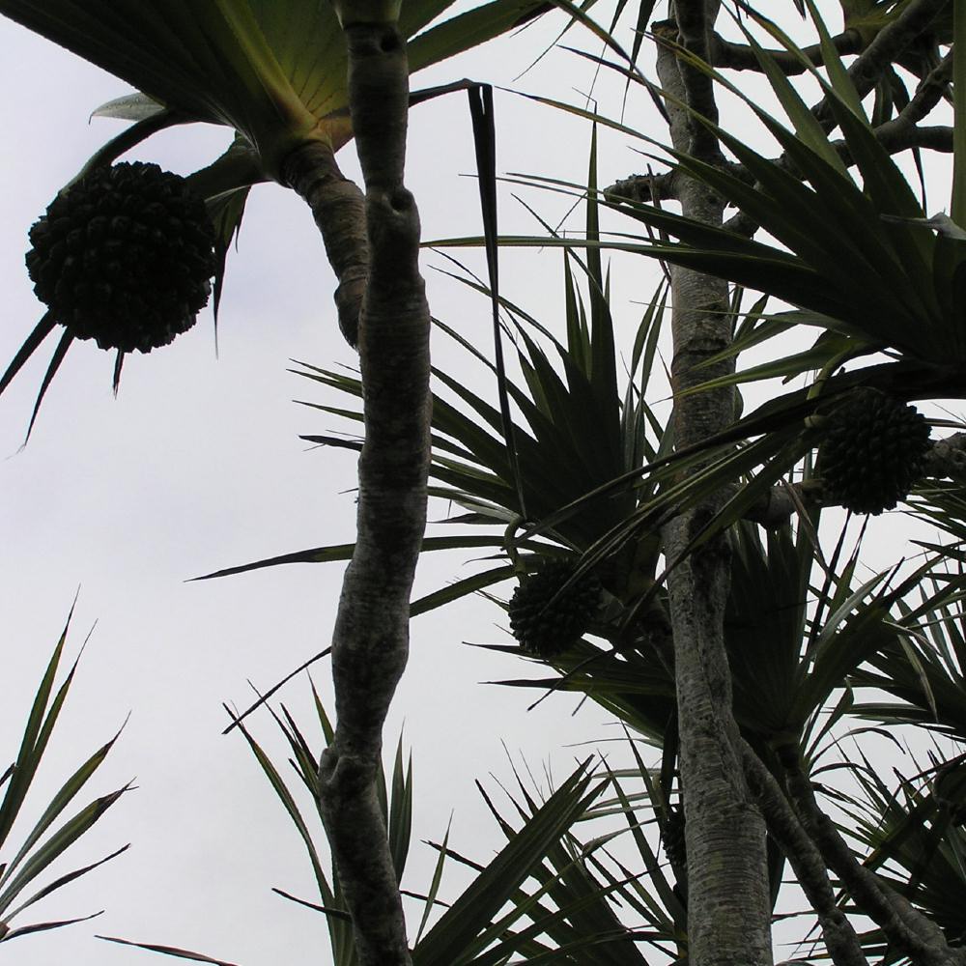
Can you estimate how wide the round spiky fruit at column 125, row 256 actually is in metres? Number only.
0.18

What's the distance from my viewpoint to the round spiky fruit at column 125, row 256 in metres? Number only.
1.65

